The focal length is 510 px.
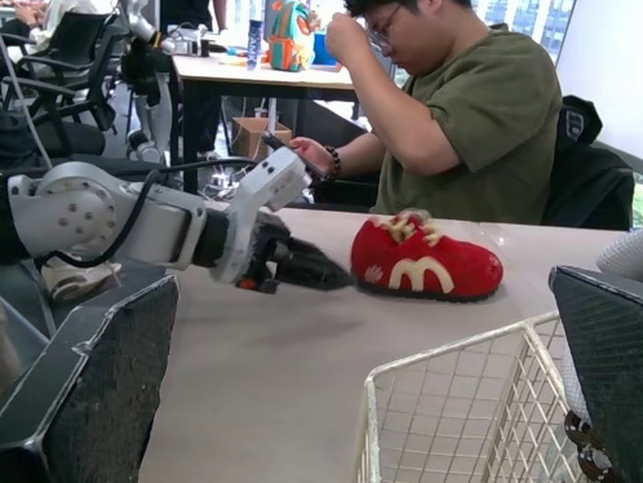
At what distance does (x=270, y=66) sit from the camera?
1.698m

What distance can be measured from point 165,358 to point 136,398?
0.016 metres

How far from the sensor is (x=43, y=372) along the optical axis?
0.206ft

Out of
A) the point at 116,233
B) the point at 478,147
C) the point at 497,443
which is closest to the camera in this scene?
the point at 497,443

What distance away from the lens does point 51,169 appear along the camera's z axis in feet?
1.170

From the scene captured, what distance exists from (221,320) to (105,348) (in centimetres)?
35.1

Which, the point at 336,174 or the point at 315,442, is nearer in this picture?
the point at 315,442

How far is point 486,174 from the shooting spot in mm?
869

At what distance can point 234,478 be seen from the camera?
288 mm

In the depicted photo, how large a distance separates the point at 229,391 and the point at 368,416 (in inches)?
6.69

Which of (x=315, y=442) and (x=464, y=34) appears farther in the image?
(x=464, y=34)

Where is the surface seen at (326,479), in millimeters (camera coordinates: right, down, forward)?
(3, 137, 293)

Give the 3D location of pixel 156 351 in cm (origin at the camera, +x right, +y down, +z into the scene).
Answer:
(-2.9, 1.9, 8.9)

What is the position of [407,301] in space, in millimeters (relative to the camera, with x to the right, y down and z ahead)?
(83, 59, 493)

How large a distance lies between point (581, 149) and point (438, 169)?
261 mm

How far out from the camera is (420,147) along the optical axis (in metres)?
0.848

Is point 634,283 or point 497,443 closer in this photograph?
point 634,283

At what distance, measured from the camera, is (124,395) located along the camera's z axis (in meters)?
0.075

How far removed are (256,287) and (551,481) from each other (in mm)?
291

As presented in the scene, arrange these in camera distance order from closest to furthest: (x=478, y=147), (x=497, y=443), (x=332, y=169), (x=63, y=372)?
(x=63, y=372) → (x=497, y=443) → (x=478, y=147) → (x=332, y=169)

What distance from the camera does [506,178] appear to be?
2.837ft

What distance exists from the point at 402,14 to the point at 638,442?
1.047 meters

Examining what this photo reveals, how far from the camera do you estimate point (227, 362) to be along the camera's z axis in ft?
1.212
